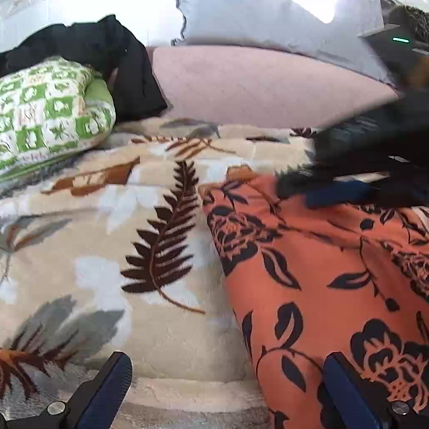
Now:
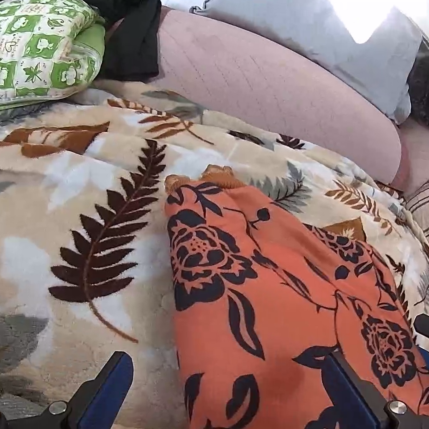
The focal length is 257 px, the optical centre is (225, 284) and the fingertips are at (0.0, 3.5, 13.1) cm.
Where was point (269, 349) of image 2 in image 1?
[304, 281]
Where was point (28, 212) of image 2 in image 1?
[90, 237]
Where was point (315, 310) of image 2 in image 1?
[340, 250]
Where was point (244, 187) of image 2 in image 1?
[261, 176]
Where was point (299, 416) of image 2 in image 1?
[343, 329]
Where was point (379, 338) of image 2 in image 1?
[416, 267]
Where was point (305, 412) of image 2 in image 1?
[348, 325]
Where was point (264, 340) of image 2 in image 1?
[297, 276]
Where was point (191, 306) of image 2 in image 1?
[234, 268]
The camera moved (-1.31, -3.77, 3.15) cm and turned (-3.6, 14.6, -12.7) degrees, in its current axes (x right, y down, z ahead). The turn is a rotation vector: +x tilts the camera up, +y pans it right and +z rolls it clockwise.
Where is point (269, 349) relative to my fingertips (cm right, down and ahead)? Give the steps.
In image 1: (304, 281)
Lens distortion: small
With the camera's turn undone = (304, 281) rotated by (3.6, -14.6, 12.7) degrees = (237, 275)
Parallax in y = 275 − 349 = -74 px
Pixels from centre = 275 − 284 = -9 px
Depth = (focal length × move down − pixels from centre × move ahead) / parallax = (257 × (-3.77) − (-9) × 3.15) / (-74) = (-968.89 − (-28.35)) / (-74) = -940.54 / (-74) = 12.7 cm
Right of the camera ≈ 2.3 cm
Down from the camera ≈ 3.3 cm
Offset = (right, down, depth) − fingertips = (2.3, 3.3, 12.7) − (0.0, 3.5, 13.1) = (2.3, -0.2, -0.4) cm
Between the fingers? maybe
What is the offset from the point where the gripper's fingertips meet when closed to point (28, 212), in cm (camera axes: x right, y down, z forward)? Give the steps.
In image 1: (90, 237)
Lens distortion: too large to triangulate
Depth ≈ 16.4 cm
Right of the camera ≈ -16.7 cm
Down from the camera ≈ -6.1 cm
Offset = (right, down, depth) − fingertips = (-16.7, -6.1, 16.4) − (0.0, 3.5, 13.1) = (-16.7, -9.6, 3.3) cm
Between the fingers? no
